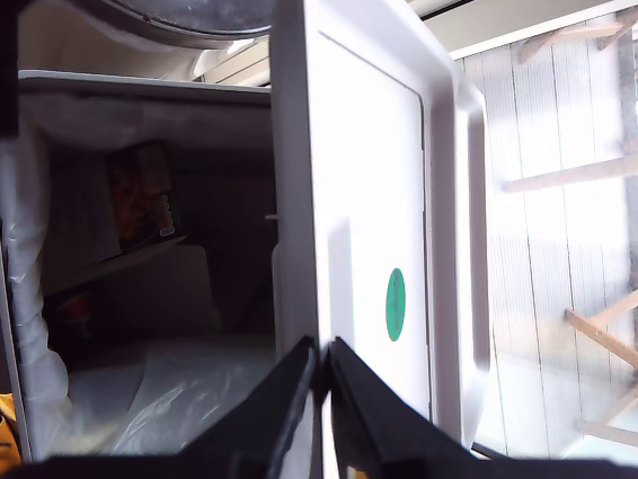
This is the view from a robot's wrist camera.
Can you tell if the spot at pixel <320, 145> is more than 0.3 metres away from the camera?
no
the depth at the spot at pixel <70, 15> (metres)? Round it.
0.33 metres
The spot at pixel <70, 15> and the spot at pixel <319, 294>: distance (metres)? Round it.
0.30 metres
